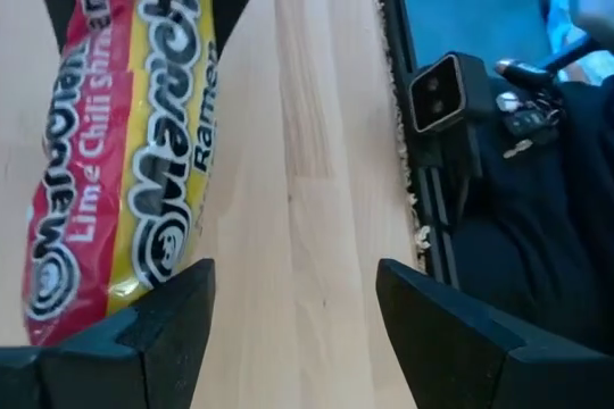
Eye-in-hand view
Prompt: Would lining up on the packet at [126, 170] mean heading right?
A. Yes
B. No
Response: B.

